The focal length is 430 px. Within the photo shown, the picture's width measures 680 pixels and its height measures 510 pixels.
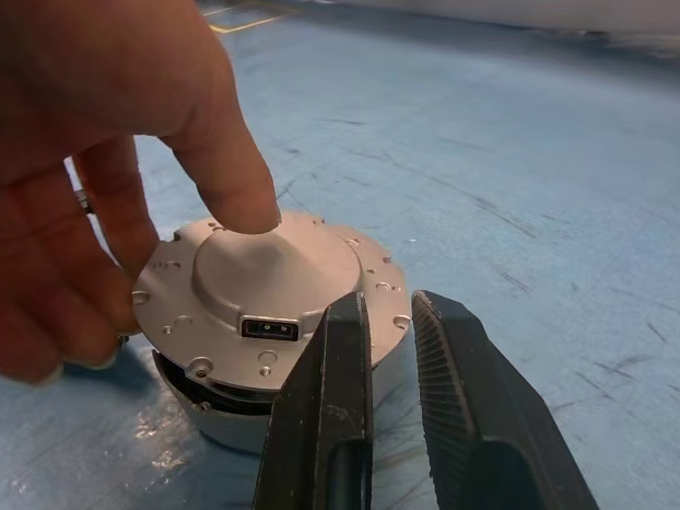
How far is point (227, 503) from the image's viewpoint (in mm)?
137

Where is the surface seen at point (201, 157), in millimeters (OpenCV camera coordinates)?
(-37, -26, 116)

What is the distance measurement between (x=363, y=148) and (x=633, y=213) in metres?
0.19

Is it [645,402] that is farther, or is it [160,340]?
[645,402]

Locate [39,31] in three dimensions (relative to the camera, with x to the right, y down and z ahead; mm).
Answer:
(-57, -42, 81)

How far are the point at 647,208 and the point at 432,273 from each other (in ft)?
0.47

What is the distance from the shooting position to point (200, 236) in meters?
0.16

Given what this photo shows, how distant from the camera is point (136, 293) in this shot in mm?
140

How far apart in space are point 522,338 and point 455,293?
38mm

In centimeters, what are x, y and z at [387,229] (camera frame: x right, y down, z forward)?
(2.9, -1.5, 26.1)

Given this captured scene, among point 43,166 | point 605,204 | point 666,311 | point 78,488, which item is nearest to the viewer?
point 43,166

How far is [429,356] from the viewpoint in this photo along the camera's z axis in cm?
8.3

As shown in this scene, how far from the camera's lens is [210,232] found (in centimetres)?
16.5

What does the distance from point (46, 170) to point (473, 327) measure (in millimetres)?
121

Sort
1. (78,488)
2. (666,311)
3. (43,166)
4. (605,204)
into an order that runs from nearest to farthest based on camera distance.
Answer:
(43,166)
(78,488)
(666,311)
(605,204)

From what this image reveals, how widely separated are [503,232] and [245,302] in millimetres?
175

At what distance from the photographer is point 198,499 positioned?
138 millimetres

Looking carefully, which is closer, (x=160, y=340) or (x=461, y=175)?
(x=160, y=340)

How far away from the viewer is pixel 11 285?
0.408 feet

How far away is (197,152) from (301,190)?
0.19 meters

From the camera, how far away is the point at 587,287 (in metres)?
0.21

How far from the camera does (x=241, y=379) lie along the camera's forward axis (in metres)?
0.11

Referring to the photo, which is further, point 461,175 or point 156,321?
point 461,175
